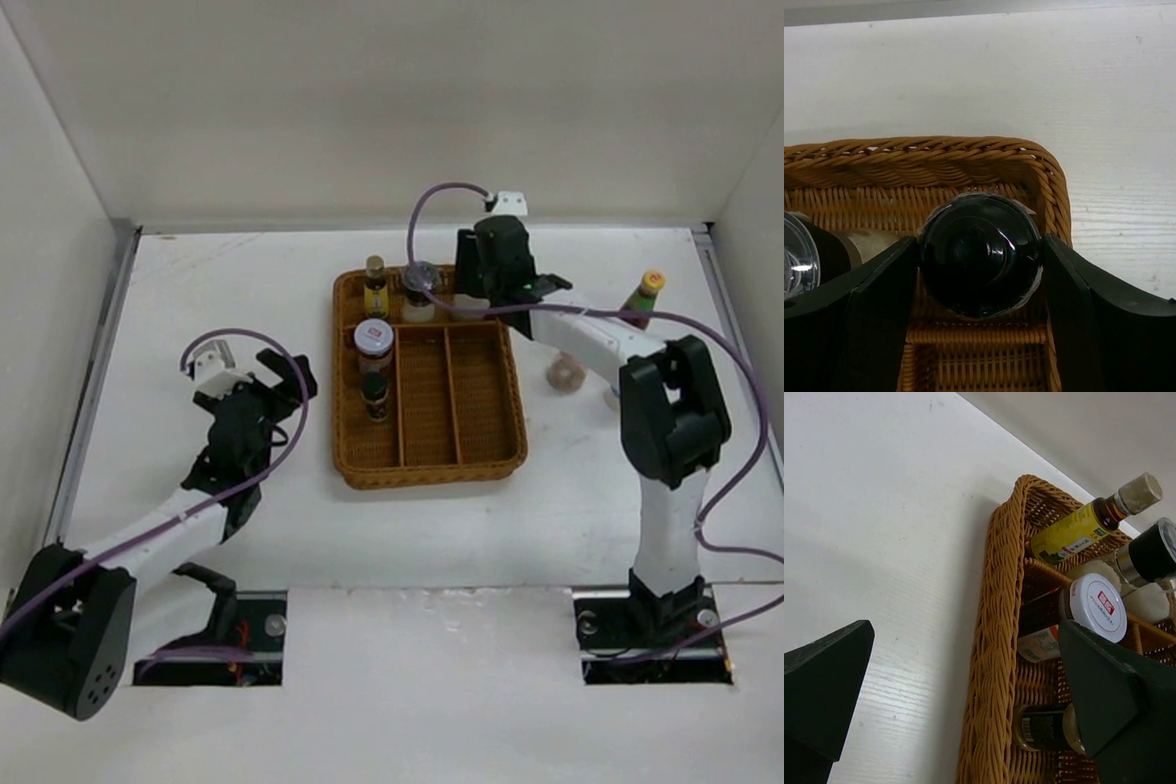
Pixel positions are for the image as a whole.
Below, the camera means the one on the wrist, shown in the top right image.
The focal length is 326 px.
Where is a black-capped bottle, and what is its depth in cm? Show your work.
Location: (980, 248)
Edge pixels: (978, 192), (982, 318)
Size in the image = √((982 - 978)² + (318 - 192)²) = 126 px
Real size ≈ 5.4 cm
Depth = focal length · real size / size in the image = 326 · 5.4 / 126 = 14.0 cm
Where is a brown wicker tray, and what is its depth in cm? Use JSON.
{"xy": [931, 153], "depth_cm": 22.2}
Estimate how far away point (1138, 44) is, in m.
0.284
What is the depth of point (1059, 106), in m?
0.281
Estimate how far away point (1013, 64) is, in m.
0.292
